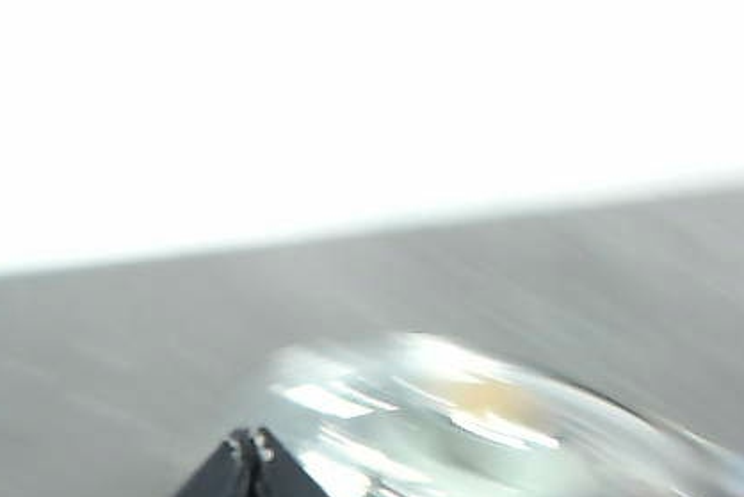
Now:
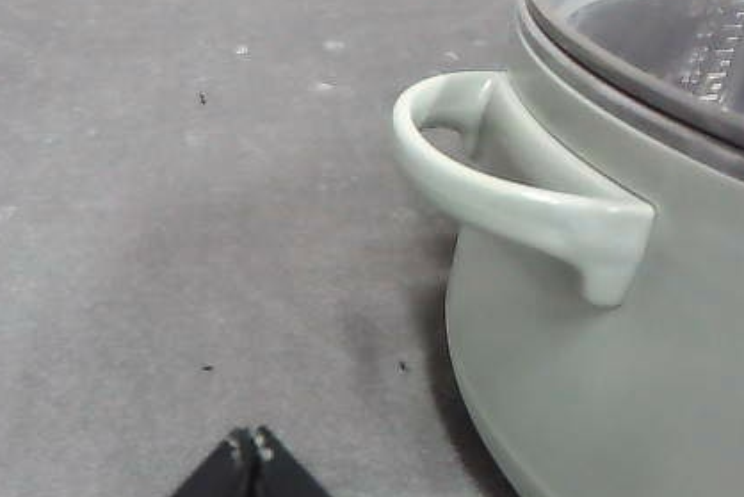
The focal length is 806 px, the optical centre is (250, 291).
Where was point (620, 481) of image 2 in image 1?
out of view
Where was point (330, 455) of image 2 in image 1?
out of view
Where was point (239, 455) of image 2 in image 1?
on the gripper
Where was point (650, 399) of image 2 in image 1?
out of view
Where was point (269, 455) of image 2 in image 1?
on the gripper
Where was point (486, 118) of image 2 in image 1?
out of view
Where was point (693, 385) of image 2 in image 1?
out of view
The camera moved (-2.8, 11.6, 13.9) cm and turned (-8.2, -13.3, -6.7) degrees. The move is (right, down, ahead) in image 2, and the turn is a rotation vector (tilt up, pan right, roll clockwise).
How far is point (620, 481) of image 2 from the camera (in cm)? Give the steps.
Same point in image 1: out of view, so can't triangulate
Depth by eye ≈ 19.2 cm
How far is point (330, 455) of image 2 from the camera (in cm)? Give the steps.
Same point in image 1: out of view, so can't triangulate
Depth by eye ≈ 26.7 cm
